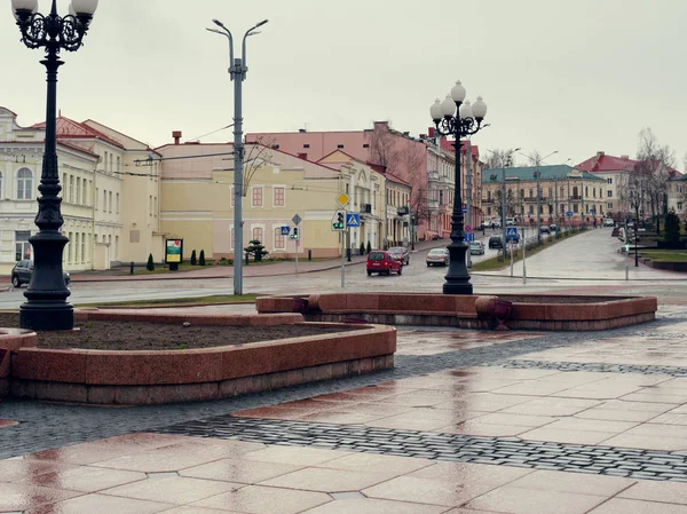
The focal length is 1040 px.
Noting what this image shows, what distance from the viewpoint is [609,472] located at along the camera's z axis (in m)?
7.71

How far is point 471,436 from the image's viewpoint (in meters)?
9.27

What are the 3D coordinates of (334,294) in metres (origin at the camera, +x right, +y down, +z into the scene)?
(-0.20, 0.87, 23.92)

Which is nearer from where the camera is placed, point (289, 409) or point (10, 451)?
point (10, 451)

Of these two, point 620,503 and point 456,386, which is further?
point 456,386

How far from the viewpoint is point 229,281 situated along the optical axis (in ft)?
188

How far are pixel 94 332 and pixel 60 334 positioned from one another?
2.07 ft

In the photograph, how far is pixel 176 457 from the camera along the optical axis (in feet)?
27.6

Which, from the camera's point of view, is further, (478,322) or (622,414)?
(478,322)

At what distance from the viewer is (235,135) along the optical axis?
37.0 meters

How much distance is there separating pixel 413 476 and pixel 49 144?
32.4 feet

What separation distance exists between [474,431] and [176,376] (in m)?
3.57

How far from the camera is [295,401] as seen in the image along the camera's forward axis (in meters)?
11.7

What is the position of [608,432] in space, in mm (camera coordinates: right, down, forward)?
(2403, 1588, 9469)

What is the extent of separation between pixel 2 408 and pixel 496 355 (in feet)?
27.5

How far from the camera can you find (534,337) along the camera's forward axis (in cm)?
2067

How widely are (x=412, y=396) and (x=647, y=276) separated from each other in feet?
173

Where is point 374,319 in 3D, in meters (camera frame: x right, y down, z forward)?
(0.72, 1.44, 23.94)

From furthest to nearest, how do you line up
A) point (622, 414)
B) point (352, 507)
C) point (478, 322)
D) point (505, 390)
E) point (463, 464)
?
point (478, 322), point (505, 390), point (622, 414), point (463, 464), point (352, 507)

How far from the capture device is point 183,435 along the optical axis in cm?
945

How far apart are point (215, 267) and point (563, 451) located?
68.0 metres

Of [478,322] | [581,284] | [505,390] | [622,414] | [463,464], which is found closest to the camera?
[463,464]

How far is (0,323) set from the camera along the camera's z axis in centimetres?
1673
